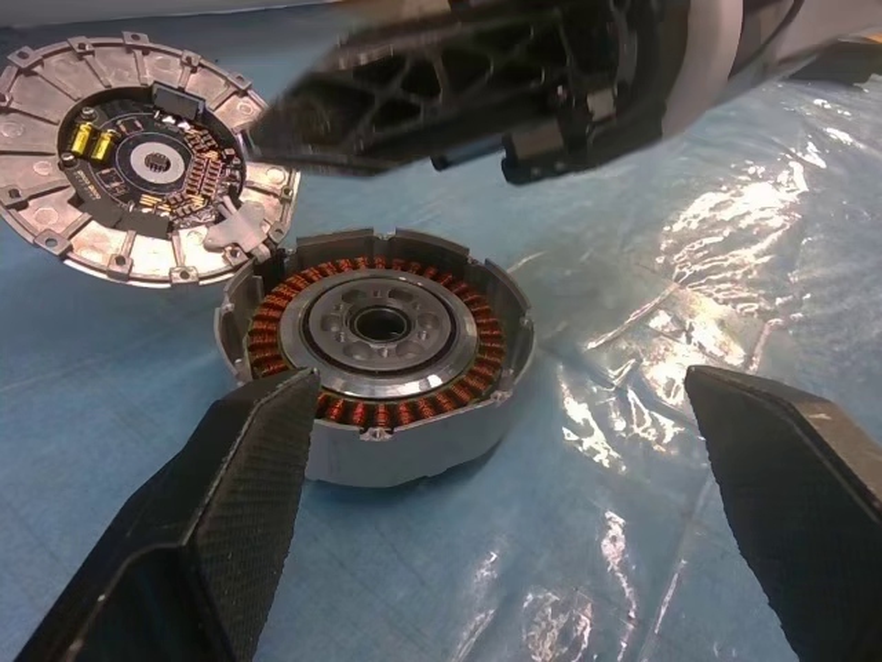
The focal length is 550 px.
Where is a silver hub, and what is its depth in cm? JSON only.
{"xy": [382, 324], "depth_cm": 17.4}
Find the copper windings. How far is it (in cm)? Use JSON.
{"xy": [488, 356], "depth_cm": 16.6}
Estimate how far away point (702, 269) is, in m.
0.280
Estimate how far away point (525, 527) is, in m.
0.164
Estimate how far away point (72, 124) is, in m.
0.169
